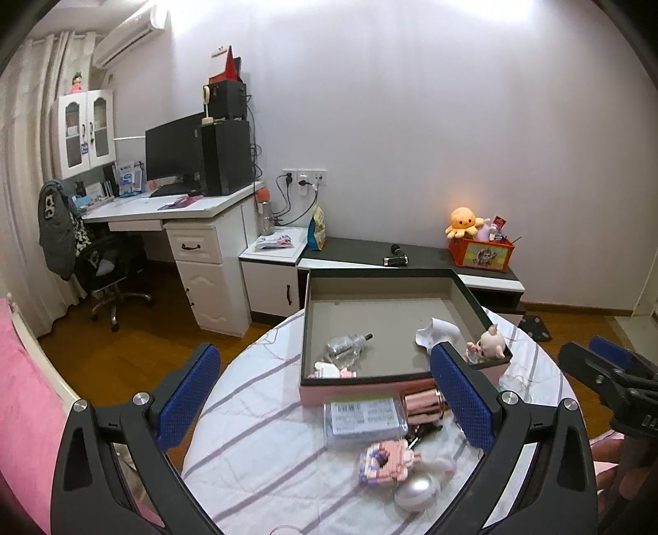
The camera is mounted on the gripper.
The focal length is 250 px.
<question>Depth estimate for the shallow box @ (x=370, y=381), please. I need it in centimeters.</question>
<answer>25.6 centimeters</answer>
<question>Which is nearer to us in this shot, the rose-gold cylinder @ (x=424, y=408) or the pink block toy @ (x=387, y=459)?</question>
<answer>The pink block toy</answer>
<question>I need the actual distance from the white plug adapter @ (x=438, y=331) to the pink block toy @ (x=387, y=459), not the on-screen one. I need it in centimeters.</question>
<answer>18.7 centimeters</answer>
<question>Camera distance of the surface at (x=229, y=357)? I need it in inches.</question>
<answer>47.3 inches</answer>
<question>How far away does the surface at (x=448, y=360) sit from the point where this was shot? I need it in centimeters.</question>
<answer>9.0 centimeters</answer>
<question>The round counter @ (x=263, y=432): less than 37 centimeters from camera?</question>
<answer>Yes</answer>
